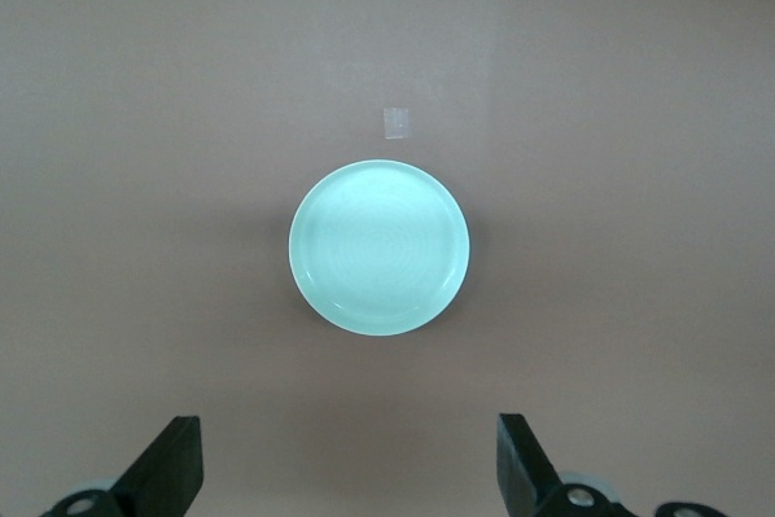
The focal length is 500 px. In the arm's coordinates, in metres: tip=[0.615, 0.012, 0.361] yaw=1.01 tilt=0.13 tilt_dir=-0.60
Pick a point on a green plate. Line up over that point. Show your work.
Green plate: pixel (379, 246)
Spot straight below the gripper: (373, 219)
Gap right in the image ≈ 0.005 m
Gap up in the image ≈ -0.029 m
Image right, in the arm's axes = (cos(yaw), sin(yaw)) = (cos(1.01), sin(1.01)) = (0.532, 0.847)
Image up, in the arm's axes = (-sin(yaw), cos(yaw)) = (-0.847, 0.532)
Move = gap right × image right + gap up × image up = 0.005 × (0.532, 0.847) + (-0.029) × (-0.847, 0.532) = (0.027, -0.011) m
Target = tip + move = (0.615, 0.012) + (0.027, -0.011) = (0.642, 0.001) m
Distance to move = √(0.027² + (-0.011)²) = 0.029 m
Lined up already (within 0.02 m)? 0.029 ≥ 0.02, so no
